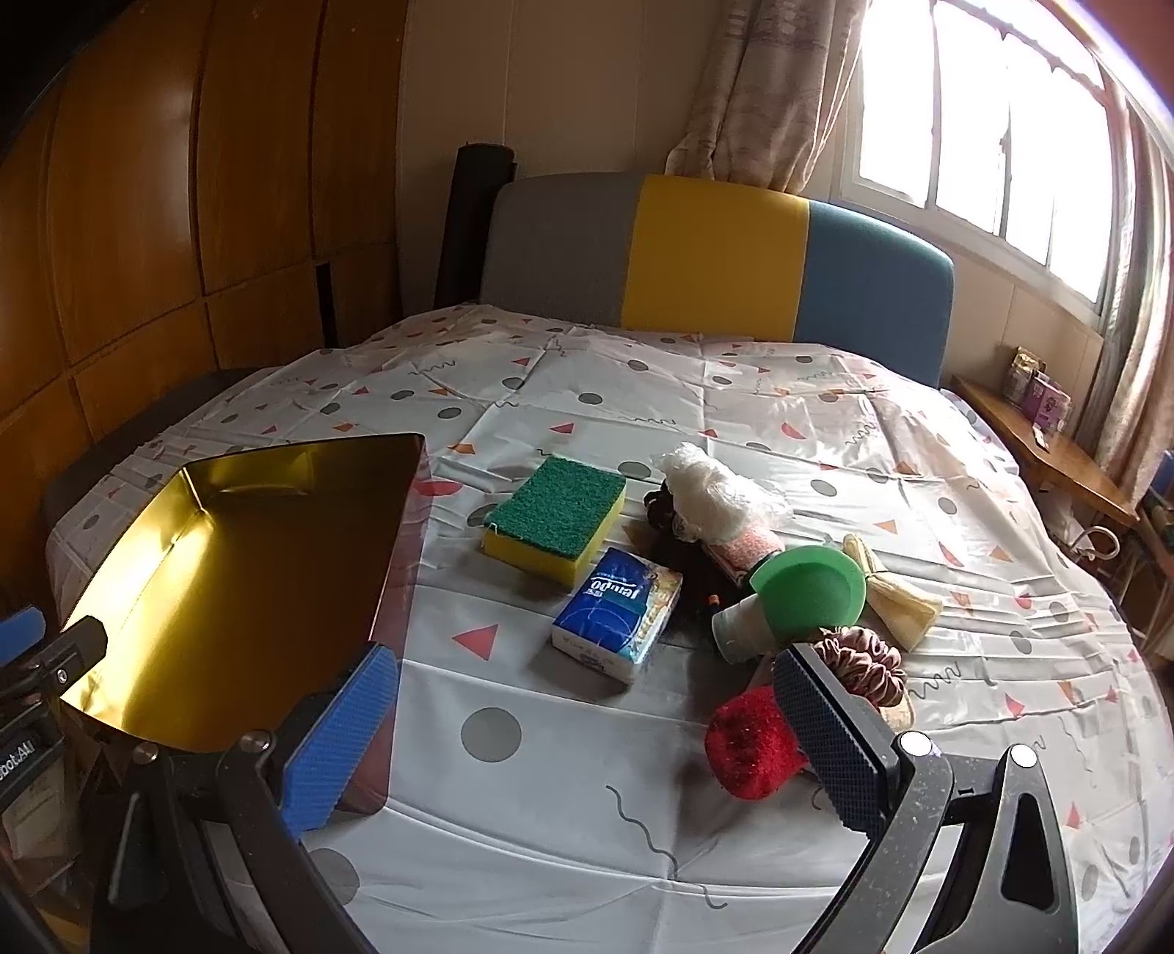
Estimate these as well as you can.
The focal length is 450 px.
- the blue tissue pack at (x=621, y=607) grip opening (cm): 5.4
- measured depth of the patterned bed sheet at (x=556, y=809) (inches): 7.0
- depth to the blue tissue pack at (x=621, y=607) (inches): 9.9
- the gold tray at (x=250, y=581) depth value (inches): 10.7
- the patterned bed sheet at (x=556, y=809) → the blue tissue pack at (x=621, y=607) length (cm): 11.7
